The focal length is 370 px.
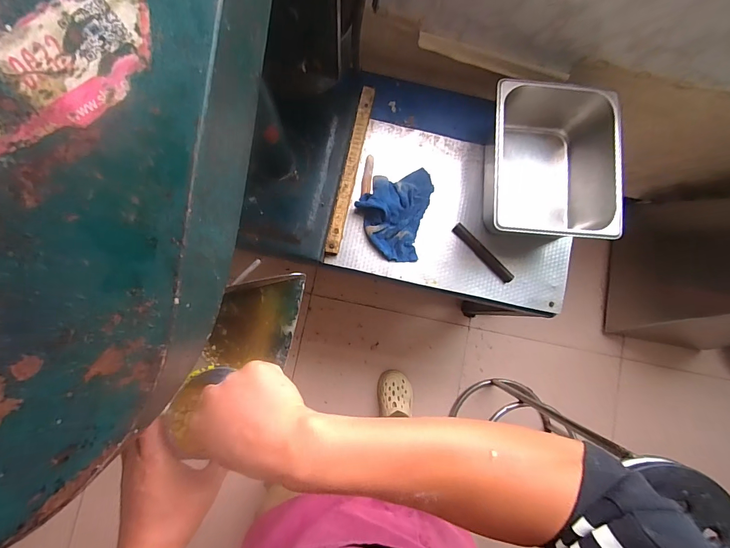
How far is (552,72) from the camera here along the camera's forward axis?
87.9 centimetres

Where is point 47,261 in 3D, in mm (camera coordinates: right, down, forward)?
(-156, -6, 181)

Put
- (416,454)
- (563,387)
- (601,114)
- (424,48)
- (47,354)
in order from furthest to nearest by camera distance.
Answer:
(563,387)
(424,48)
(601,114)
(416,454)
(47,354)

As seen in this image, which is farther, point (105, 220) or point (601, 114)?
point (601, 114)

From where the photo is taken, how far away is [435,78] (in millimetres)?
915

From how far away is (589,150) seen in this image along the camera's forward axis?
0.82 m

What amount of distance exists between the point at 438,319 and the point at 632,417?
34.66 inches

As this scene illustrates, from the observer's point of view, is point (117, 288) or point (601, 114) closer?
point (117, 288)

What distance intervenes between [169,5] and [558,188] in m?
0.93

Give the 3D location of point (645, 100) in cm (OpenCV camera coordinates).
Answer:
(86.9, -53.6, 113.9)

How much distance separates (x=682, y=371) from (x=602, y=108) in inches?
47.38

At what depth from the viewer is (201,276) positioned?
211mm

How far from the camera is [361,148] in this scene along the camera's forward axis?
35.06 inches

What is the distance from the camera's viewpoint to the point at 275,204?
0.81 m

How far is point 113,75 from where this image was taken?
0.19 metres

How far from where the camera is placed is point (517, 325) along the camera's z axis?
141.8 centimetres

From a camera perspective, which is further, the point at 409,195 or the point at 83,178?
the point at 409,195

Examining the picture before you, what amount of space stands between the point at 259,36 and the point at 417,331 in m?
1.19

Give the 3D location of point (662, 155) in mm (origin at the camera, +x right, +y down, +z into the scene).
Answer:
(1009, -402, 1247)

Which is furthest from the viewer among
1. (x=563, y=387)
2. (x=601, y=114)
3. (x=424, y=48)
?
(x=563, y=387)

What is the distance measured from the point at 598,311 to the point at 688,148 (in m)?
0.62

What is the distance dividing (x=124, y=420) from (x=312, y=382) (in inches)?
47.79

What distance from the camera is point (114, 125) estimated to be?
0.619 ft
